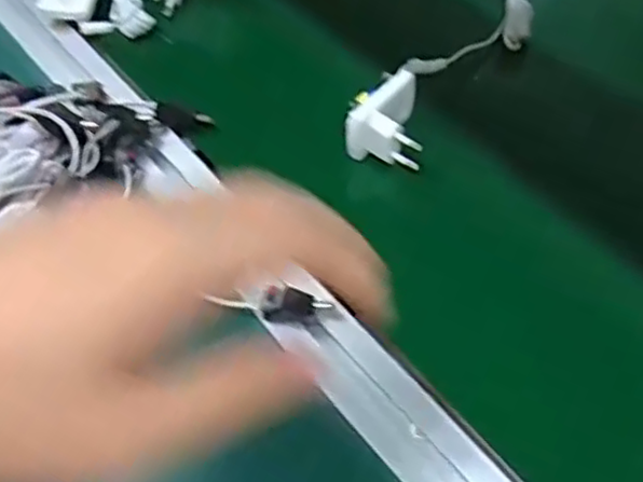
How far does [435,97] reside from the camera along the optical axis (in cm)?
53.2

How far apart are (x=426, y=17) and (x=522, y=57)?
16.7 cm

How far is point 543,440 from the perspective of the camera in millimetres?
509

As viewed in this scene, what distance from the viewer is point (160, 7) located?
1.914 feet

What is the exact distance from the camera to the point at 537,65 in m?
0.54

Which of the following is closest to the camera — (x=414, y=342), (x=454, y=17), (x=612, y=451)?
(x=612, y=451)

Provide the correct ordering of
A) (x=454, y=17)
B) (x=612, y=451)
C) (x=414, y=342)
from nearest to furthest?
(x=612, y=451) → (x=414, y=342) → (x=454, y=17)

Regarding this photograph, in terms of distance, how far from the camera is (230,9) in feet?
1.96

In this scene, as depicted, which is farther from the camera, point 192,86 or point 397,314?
point 192,86

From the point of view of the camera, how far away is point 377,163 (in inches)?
18.92

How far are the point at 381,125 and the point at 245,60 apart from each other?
0.19 meters

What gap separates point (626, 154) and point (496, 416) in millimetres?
213

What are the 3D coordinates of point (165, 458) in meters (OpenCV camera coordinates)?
(-0.041, 0.057, 0.193)

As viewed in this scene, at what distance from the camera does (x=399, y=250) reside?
536mm

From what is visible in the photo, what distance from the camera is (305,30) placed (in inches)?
25.07

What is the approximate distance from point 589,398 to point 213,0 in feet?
1.38

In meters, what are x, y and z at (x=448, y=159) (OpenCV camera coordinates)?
(0.094, -0.061, 0.538)

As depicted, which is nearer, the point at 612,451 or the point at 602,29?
the point at 612,451

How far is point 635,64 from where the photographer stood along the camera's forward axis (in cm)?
53.8

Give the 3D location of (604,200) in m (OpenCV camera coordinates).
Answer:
(0.209, -0.030, 0.531)

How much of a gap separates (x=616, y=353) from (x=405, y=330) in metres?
0.15

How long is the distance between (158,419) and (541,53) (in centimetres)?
45.4

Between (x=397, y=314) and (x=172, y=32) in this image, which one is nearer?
(x=397, y=314)
